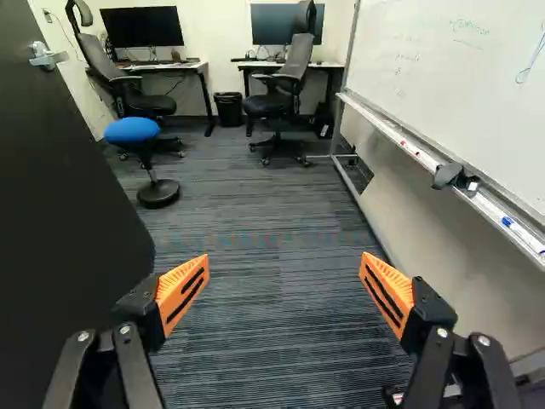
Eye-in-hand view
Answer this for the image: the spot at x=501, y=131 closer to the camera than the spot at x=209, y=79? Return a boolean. True
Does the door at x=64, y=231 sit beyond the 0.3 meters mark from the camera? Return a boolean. True
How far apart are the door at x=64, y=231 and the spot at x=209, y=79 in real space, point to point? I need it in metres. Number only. 2.86
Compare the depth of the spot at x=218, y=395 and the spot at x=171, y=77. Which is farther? spot at x=171, y=77
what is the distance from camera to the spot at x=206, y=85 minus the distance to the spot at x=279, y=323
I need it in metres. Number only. 1.79
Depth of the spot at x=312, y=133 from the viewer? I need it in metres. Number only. 2.79
